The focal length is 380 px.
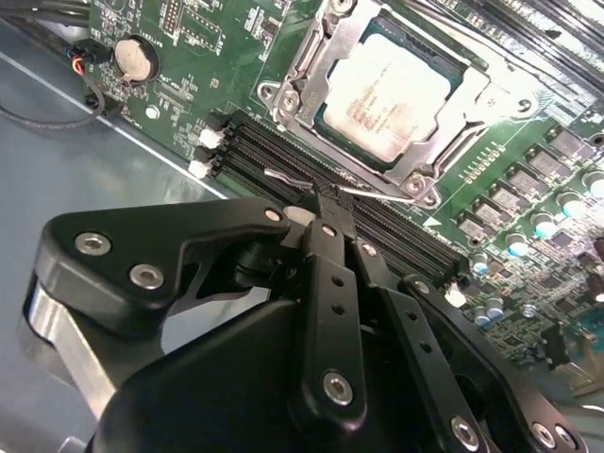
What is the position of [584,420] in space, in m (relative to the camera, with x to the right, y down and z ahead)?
(0.126, 0.087, 0.164)

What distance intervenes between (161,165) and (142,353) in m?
0.159

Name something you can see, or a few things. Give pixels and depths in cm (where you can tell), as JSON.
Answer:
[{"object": "thin silvery wire locking lever", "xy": [377, 196]}, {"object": "green motherboard", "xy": [236, 57], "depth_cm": 17.2}, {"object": "thin silvery cpu cover", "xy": [429, 156], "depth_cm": 16.4}]

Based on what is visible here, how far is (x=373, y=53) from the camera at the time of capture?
5.77 inches

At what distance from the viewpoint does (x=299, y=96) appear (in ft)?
0.549

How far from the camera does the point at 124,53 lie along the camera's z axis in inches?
7.18

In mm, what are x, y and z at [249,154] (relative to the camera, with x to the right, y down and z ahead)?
(-26, -37, 195)

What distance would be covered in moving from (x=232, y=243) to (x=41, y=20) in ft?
0.692

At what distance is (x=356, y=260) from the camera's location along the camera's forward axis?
0.119 metres

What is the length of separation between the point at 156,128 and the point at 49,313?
0.161 m

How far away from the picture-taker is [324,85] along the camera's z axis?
0.524 ft

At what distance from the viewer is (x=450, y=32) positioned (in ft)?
0.455

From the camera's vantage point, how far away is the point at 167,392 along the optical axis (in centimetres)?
5.6

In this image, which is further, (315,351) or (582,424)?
(582,424)

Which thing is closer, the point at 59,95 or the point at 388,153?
the point at 388,153

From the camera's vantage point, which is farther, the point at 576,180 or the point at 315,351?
the point at 576,180

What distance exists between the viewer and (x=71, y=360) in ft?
0.221

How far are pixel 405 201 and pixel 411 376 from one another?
0.389 ft
